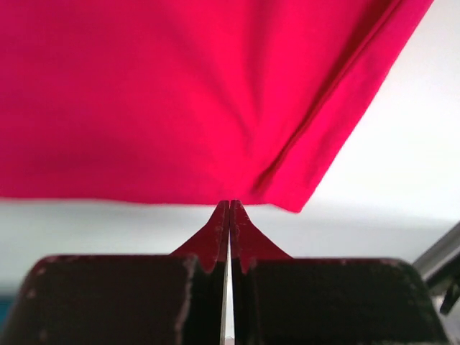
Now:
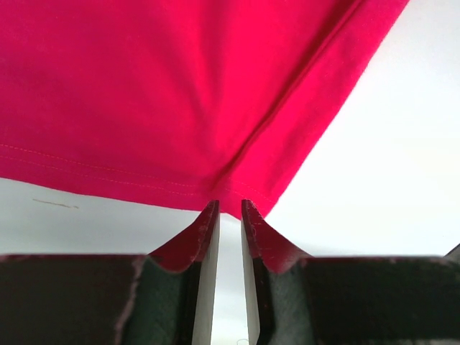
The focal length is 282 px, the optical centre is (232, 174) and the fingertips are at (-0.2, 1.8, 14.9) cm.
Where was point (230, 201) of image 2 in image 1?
[275, 195]
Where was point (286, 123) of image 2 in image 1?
[321, 127]
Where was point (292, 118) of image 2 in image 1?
[325, 122]
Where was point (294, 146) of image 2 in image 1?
[327, 146]
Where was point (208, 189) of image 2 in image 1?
[254, 186]
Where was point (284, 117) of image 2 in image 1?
[319, 122]
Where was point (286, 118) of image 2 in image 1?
[320, 123]
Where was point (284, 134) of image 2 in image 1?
[320, 136]
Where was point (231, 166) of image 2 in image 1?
[273, 166]
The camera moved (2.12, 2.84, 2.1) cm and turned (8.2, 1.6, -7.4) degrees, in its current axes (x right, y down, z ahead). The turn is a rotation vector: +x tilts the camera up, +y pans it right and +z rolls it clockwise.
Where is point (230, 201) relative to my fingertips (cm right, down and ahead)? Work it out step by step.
In image 1: (275, 195)
Lens distortion: small
With the camera's turn undone = (275, 195) rotated by (-8.2, -1.6, 7.4) degrees = (262, 241)
Shift in y = 241 - 201 = 40 px
Pixels from centre = 241 - 174 = 67 px
Depth = (focal length * move down - pixels from centre * move ahead) / shift = (282 * 2.84 - 67 * 2.1) / 40 = (800.88 - 140.7) / 40 = 660.18 / 40 = 16.5 cm
Right of the camera = (x - centre x) * depth / focal length = (230 - 232) * 16.5 / 282 = -0.1 cm
Down from the camera = (y - centre y) * depth / focal length = (201 - 174) * 16.5 / 282 = 1.6 cm
From the fingertips = (right, down, depth) - fingertips = (-0.1, 1.6, 16.5) - (-0.2, 1.8, 14.9) = (0.1, -0.2, 1.6) cm
Would closing now pinch that exact spot? maybe
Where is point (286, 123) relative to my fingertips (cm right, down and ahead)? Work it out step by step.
In image 1: (321, 127)
Lens distortion: small
With the camera's turn undone = (321, 127) rotated by (-8.2, -1.6, 7.4) degrees = (314, 179)
Shift in y = 179 - 123 = 56 px
Pixels from centre = 179 - 174 = 5 px
Depth = (focal length * move down - pixels from centre * move ahead) / shift = (282 * 2.84 - 5 * 2.1) / 56 = (800.88 - 10.5) / 56 = 790.38 / 56 = 14.1 cm
Right of the camera = (x - centre x) * depth / focal length = (286 - 232) * 14.1 / 282 = 2.7 cm
Down from the camera = (y - centre y) * depth / focal length = (123 - 174) * 14.1 / 282 = -2.6 cm
From the fingertips = (right, down, depth) - fingertips = (2.7, -2.6, 14.1) - (-0.2, 1.8, 14.9) = (2.9, -4.4, -0.8) cm
Would closing now pinch that exact spot? no
